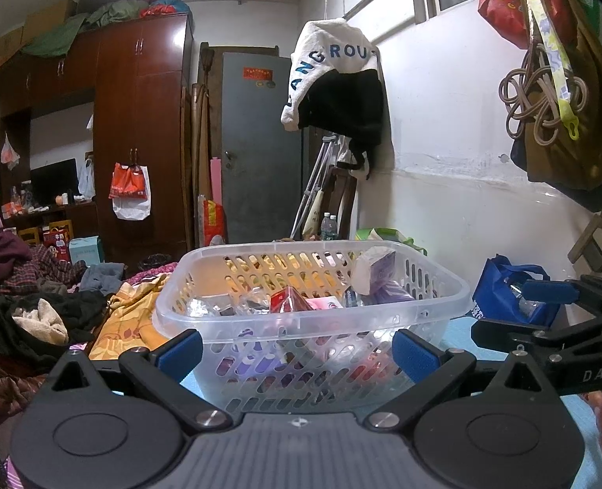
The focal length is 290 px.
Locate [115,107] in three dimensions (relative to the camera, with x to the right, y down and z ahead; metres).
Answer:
(-1.465, -1.123, 1.803)

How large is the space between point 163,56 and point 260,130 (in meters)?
1.121

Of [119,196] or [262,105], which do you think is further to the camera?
[262,105]

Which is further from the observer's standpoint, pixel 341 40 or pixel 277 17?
pixel 277 17

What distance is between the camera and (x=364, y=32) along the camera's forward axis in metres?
1.313

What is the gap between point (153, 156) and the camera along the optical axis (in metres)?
2.022

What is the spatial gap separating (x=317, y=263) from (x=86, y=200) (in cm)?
252.1

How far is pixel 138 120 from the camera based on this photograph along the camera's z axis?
189.7cm

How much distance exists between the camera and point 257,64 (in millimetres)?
2286

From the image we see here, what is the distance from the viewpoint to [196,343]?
117 millimetres

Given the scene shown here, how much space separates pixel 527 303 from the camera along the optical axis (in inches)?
20.97

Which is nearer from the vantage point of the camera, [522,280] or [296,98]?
[522,280]

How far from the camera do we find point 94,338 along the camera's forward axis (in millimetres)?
812

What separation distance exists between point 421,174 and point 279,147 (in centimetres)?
176.5

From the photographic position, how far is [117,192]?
192.9 centimetres

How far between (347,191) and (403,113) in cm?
61.0

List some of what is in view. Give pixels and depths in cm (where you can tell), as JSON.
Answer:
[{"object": "red box", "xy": [286, 300], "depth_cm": 24.0}, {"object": "grey door", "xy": [258, 143], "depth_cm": 252.1}, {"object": "clear plastic basket", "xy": [375, 317]}, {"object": "blue bag", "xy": [500, 288], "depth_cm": 60.4}]

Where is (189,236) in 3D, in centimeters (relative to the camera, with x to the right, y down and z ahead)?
(-93.2, -7.4, 233.0)
